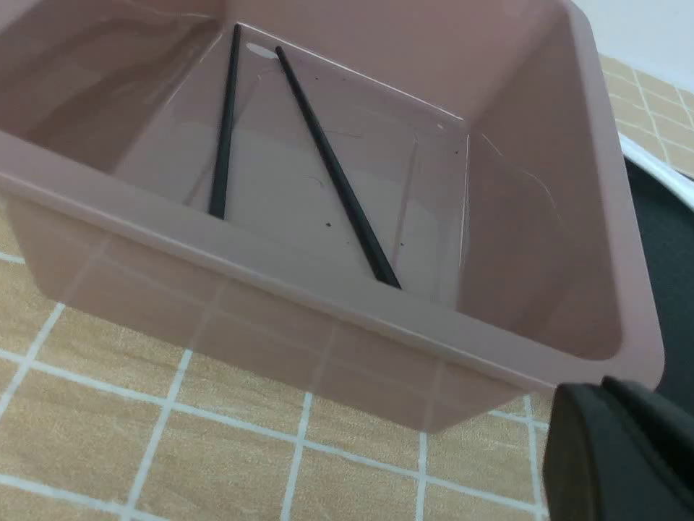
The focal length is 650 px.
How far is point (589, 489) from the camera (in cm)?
9.2
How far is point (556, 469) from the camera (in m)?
0.111
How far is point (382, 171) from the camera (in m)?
0.371
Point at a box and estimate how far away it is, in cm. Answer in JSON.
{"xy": [343, 290], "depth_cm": 16.9}
